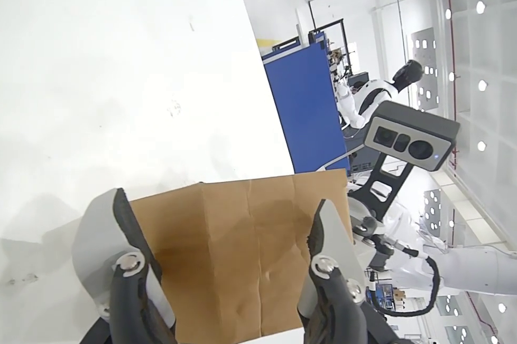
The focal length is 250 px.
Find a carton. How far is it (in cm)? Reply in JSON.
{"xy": [237, 265], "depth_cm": 12.6}
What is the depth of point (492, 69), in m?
5.061
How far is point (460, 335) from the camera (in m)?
5.475
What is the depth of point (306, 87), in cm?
107.2
